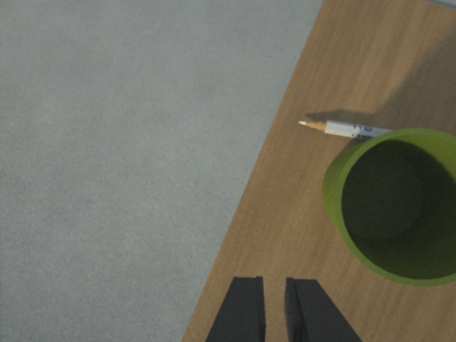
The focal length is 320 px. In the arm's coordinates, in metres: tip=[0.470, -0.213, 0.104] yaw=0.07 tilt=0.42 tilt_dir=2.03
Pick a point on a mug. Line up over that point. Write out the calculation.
Mug: pixel (409, 205)
Going straight down, the gripper lands at: (290, 208)
Error right in the image: about 0.081 m
Error up in the image: about 0.006 m
Image right, in the arm's axes = (cos(yaw), sin(yaw)) = (cos(0.07), sin(0.07)) = (0.998, 0.070)
Image up, in the arm's axes = (-sin(yaw), cos(yaw)) = (-0.070, 0.998)
Move = error right * image right + error up * image up = 0.081 * (0.998, 0.070) + 0.006 * (-0.070, 0.998) = (0.080, 0.012) m
Goal = tip + move = (0.470, -0.213) + (0.080, 0.012) = (0.550, -0.201) m
Length of the move = sqrt(0.080^2 + 0.012^2) = 0.081 m
Lined up to begin with (within 0.02 m)? 0.081 >= 0.02, so no
